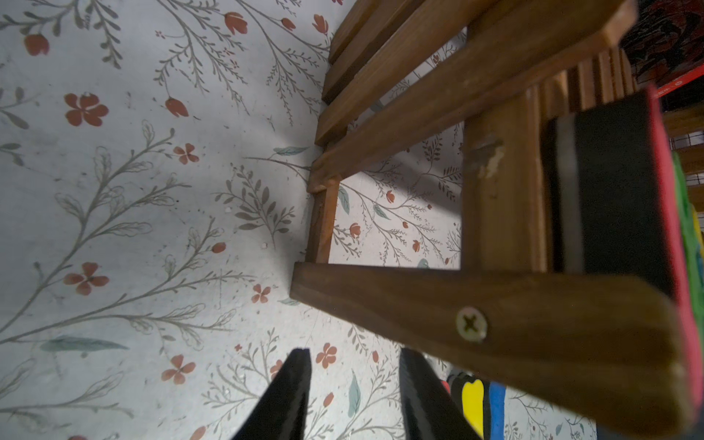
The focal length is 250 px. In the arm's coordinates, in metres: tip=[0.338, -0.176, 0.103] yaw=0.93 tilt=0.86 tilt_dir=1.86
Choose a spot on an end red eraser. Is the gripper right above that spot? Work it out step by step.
End red eraser: at (616, 183)
Going straight down, the gripper lands at: (276, 320)
Offset right in the picture ≈ 0.017 m
Offset up in the picture ≈ 0.049 m
Picture right, in the arm's axes = (cos(yaw), sin(yaw)) = (cos(0.93), sin(0.93)) = (0.598, 0.802)
Picture up, in the arm's axes = (-sin(yaw), cos(yaw)) = (-0.802, 0.598)
Move = offset right × picture right + offset up × picture up = 0.017 × (0.598, 0.802) + 0.049 × (-0.802, 0.598) = (-0.029, 0.043) m
New position = tip + move = (0.338, -0.176) + (-0.029, 0.043) = (0.309, -0.133) m
Distance to move = √((-0.029)² + 0.043²) = 0.052 m
Lined up (within 0.02 m)? 0.052 ≥ 0.02, so no
